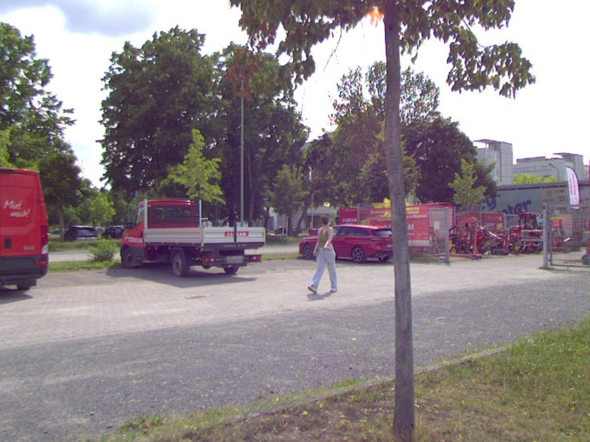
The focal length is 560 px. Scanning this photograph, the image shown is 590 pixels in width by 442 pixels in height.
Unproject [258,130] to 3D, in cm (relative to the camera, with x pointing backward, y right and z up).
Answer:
(-6524, -417, 1009)

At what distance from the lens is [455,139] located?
50.5 meters

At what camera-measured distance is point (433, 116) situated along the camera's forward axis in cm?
5820

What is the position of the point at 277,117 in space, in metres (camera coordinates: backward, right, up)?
(-57.94, -1.79, 10.17)

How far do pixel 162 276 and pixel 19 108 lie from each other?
1998 inches

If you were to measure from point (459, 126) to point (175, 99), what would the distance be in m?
27.2

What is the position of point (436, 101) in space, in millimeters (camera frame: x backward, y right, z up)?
(-63032, 15933, 12867)

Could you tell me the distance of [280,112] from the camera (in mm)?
58646

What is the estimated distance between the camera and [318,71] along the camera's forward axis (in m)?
3.56

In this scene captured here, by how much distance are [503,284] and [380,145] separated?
639 inches

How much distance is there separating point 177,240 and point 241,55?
1368 centimetres

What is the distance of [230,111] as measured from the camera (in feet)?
217

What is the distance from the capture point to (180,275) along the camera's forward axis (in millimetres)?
16247

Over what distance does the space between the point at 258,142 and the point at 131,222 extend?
43905mm

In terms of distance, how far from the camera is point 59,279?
15.4m

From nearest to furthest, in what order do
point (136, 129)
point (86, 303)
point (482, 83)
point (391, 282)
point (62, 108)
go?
point (482, 83)
point (86, 303)
point (391, 282)
point (62, 108)
point (136, 129)

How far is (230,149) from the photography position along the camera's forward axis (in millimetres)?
64434

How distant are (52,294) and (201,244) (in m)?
3.99

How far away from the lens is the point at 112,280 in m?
15.1

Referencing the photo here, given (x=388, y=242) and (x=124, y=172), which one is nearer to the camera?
(x=388, y=242)

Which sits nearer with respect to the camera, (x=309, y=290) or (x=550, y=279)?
(x=309, y=290)

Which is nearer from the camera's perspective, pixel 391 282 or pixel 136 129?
pixel 391 282

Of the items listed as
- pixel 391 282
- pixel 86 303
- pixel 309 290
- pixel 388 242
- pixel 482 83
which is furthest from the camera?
pixel 388 242
